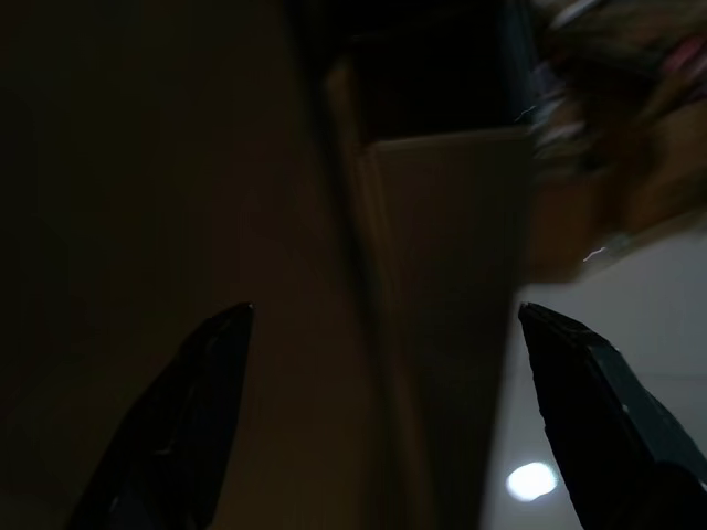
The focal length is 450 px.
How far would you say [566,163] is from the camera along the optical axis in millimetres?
877

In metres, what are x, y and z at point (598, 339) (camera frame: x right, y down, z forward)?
(0.046, 0.014, 0.085)

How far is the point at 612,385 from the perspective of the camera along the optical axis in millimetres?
74

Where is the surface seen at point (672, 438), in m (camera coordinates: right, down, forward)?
(0.046, 0.026, 0.066)

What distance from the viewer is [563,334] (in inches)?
3.49

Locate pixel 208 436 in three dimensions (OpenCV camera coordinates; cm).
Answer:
(-2.7, 3.1, 8.0)

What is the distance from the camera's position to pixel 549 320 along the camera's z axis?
9.5cm

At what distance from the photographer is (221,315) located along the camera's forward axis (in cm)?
9.8

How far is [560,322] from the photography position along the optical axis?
0.093 metres

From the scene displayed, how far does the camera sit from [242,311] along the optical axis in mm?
104

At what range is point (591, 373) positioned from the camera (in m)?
0.078

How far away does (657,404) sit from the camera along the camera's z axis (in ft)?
0.235
